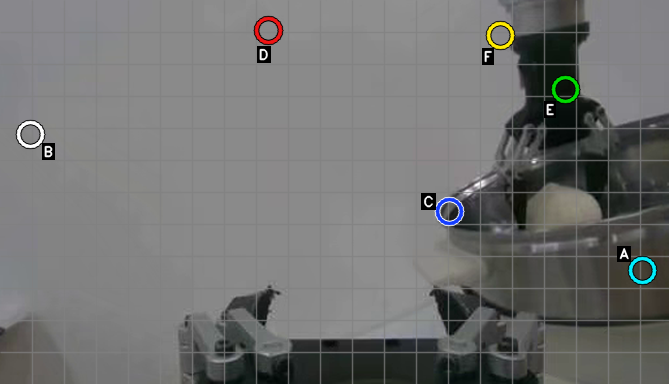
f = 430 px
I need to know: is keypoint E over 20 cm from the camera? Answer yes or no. yes
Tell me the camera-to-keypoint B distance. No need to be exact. 65 cm
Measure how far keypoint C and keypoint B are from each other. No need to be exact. 63 cm
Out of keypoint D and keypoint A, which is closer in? keypoint A
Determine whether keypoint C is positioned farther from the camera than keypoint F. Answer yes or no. no
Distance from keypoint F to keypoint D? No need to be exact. 37 cm
